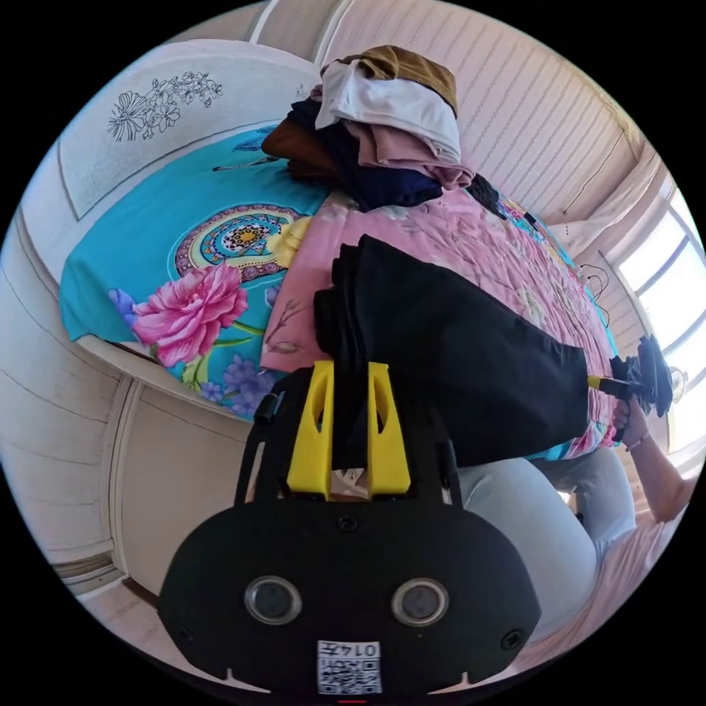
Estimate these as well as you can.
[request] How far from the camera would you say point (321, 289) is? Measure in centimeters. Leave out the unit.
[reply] 21.3
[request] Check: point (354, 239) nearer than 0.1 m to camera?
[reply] No.
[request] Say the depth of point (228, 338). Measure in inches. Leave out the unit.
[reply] 7.3
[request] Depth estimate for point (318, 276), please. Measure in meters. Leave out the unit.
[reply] 0.219
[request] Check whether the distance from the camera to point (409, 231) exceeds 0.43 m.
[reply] No.
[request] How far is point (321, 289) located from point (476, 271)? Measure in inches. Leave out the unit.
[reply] 11.9
